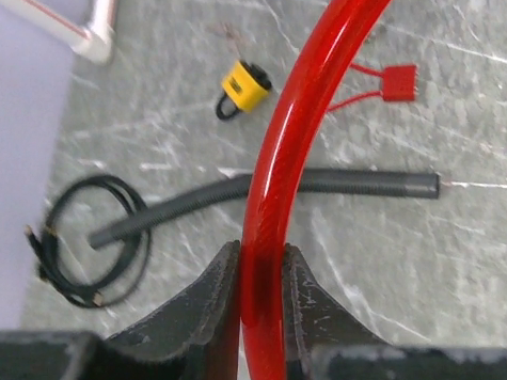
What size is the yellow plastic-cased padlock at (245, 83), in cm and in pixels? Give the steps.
Actual size: about 4.6 cm
Endpoints: (230, 100), (260, 69)
Apparent size = sqrt((260 - 230)^2 + (100 - 69)^2) = 43 px
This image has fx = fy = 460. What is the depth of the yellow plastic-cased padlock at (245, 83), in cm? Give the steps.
Distance from the camera = focal length * actual size / apparent size = 460 * 4.6 / 43 = 49.2 cm
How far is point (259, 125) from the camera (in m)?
0.513
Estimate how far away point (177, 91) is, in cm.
56.8
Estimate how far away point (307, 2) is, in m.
0.515
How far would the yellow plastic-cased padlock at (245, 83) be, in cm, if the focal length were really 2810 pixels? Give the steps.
Distance from the camera = focal length * actual size / apparent size = 2810 * 4.6 / 43 = 300.6 cm
